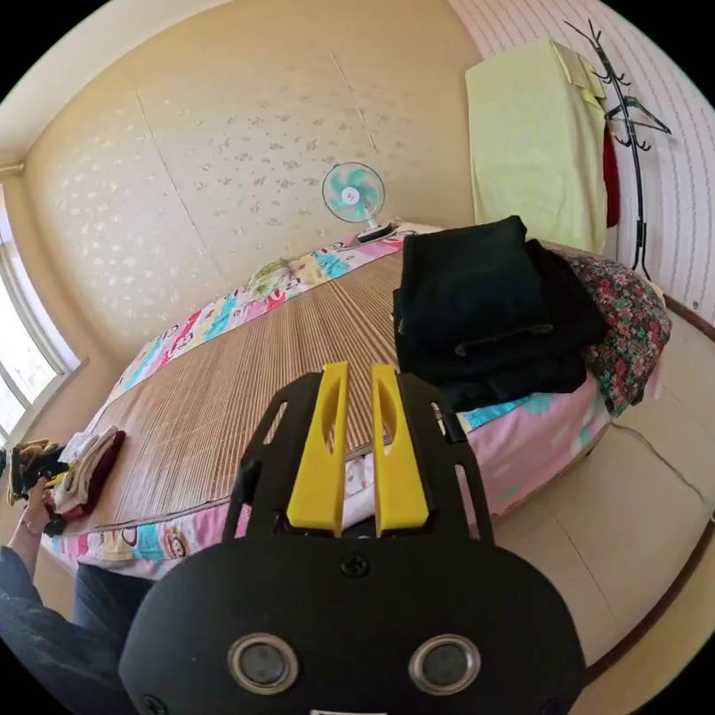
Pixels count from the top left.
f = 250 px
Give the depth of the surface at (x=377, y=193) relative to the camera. I'd estimate 145.5 centimetres.
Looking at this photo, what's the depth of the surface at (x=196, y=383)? The camera is 83.9 centimetres from the surface at (x=196, y=383).
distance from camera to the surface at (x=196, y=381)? Around 85.8 centimetres.
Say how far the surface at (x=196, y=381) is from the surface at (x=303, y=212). Roughly 150.5 centimetres.
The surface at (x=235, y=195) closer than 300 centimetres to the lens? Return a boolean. true
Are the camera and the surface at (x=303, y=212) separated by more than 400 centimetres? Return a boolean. false
